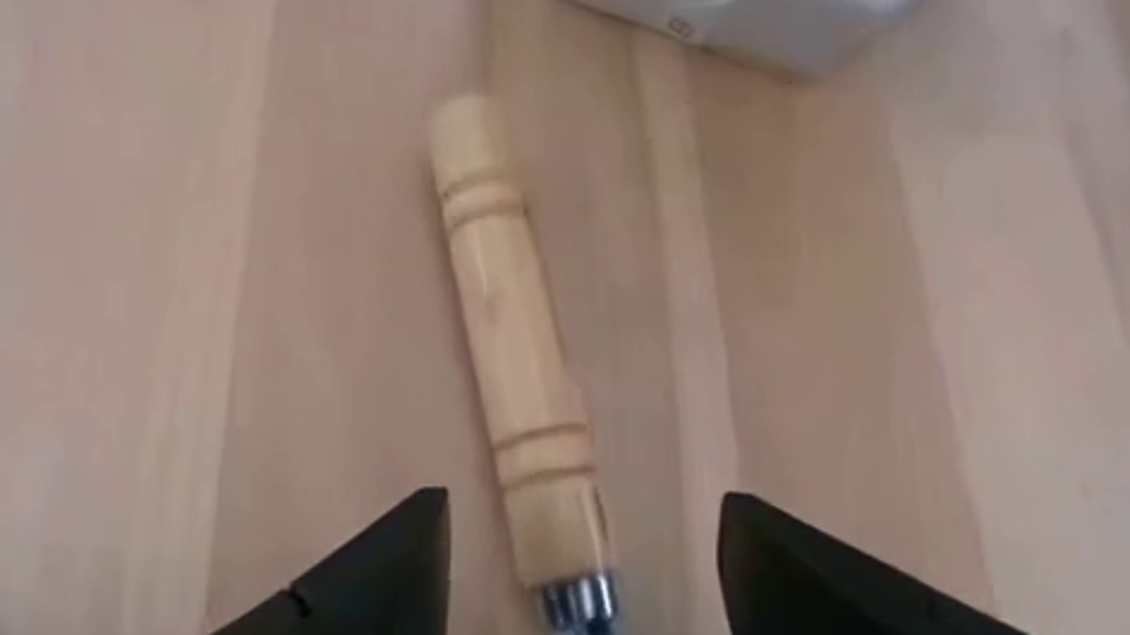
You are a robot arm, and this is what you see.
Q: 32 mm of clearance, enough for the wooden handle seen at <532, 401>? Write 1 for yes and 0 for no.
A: 1
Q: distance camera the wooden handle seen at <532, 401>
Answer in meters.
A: 0.135 m.
